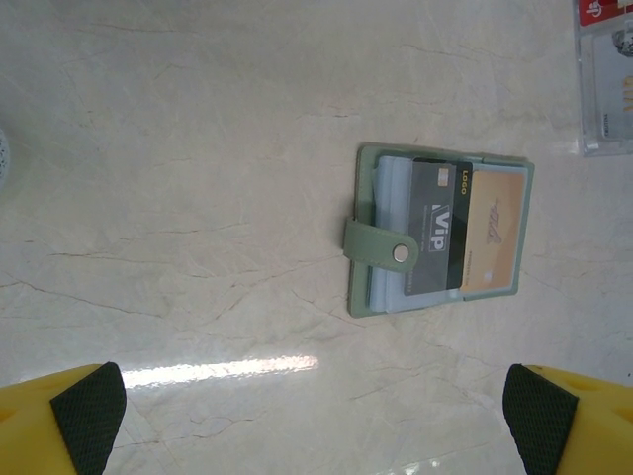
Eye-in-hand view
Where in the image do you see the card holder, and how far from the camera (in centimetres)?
<440, 233>, 25 centimeters
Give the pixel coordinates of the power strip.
Not found
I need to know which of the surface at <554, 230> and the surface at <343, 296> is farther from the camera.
The surface at <554, 230>
